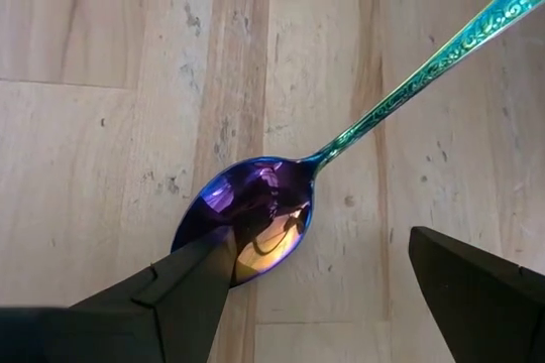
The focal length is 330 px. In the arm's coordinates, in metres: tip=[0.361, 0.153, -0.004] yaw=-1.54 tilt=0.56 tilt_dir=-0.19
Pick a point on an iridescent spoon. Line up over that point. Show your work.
Iridescent spoon: pixel (256, 198)
Where the gripper would land: (315, 239)
Error right in the picture ≈ -0.022 m
Error up in the picture ≈ 0.012 m
Picture right, in the arm's axes = (cos(yaw), sin(yaw)) = (cos(-1.54), sin(-1.54)) = (0.031, -1.000)
Picture up, in the arm's axes = (-sin(yaw), cos(yaw)) = (1.000, 0.031)
Move = error right × picture right + error up × picture up = -0.022 × (0.031, -1.000) + 0.012 × (1.000, 0.031) = (0.011, 0.022) m
Target = tip + move = (0.361, 0.153) + (0.011, 0.022) = (0.372, 0.175) m
Distance to move = √(0.011² + 0.022²) = 0.025 m
Lined up already (within 0.02 m)? 0.025 ≥ 0.02, so no
